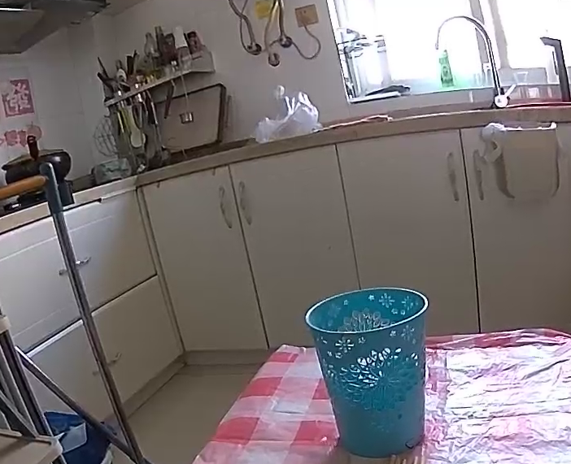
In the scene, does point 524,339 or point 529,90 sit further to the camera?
point 529,90

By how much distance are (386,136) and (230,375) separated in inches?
40.17

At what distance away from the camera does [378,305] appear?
585 mm

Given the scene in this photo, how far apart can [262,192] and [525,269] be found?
2.832ft

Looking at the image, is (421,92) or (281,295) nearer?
(281,295)

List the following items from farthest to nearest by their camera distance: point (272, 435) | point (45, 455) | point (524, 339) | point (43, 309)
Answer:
point (43, 309) > point (524, 339) > point (272, 435) > point (45, 455)

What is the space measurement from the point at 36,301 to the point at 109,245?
1.239 feet

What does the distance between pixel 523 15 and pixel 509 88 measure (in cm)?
33.9

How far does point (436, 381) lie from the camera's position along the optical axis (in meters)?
0.64

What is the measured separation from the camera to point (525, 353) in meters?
0.65

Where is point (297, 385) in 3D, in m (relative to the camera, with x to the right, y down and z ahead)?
(0.017, 0.224, 0.706)

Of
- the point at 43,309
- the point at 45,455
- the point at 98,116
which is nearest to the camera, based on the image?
the point at 45,455

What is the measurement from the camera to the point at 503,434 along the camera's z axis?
1.604 feet

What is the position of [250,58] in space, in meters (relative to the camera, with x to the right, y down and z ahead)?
(-0.154, -0.770, 2.111)

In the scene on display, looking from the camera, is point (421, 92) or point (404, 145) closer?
point (404, 145)

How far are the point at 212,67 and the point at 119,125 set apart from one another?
49.4cm

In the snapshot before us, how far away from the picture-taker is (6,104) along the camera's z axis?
187.0 cm

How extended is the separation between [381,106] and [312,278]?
808 millimetres

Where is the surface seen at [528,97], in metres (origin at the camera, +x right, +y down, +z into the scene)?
(0.902, -0.562, 1.722)

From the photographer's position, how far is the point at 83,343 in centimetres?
144.9

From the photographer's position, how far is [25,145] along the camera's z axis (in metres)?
1.95

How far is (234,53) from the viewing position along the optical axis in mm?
2124

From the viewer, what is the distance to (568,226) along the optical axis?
4.266 feet
